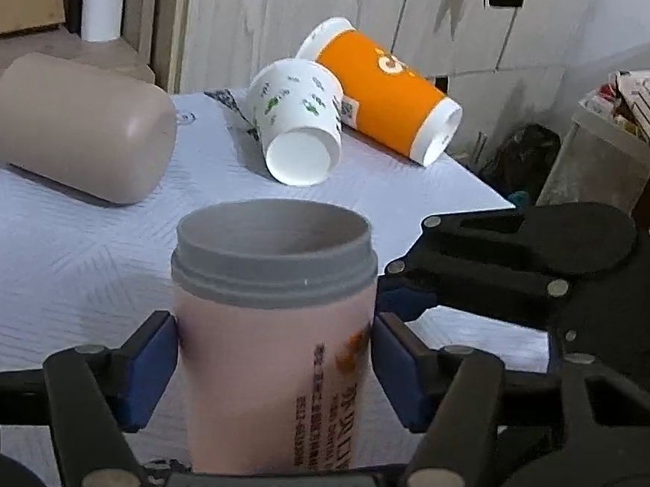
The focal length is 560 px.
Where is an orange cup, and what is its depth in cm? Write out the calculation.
Location: (392, 106)
Edges: (351, 126), (400, 61)
Size in the image = √((400 − 351)² + (126 − 61)²) = 81 px
Real size ≈ 6.8 cm
Depth = focal length × real size / size in the image = 560 × 6.8 / 81 = 47.0 cm
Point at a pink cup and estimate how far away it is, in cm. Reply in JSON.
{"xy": [272, 280], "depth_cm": 12.6}
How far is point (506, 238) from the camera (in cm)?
18.6
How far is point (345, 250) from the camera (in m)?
0.131
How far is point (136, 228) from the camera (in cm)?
32.7
